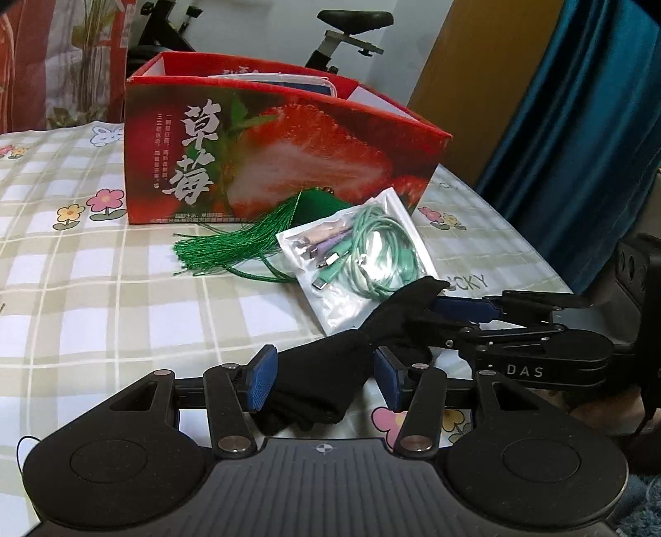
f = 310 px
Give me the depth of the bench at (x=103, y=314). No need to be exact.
Roughly 15 centimeters.

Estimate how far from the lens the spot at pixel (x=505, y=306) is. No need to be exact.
Roughly 18 centimeters.

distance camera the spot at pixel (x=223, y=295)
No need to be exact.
Roughly 20 centimeters.

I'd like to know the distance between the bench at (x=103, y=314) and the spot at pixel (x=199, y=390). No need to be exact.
Roughly 12 centimeters.

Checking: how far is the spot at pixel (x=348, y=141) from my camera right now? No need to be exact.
Roughly 23 centimeters.

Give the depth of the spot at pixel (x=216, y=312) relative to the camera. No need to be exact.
Roughly 18 centimeters.

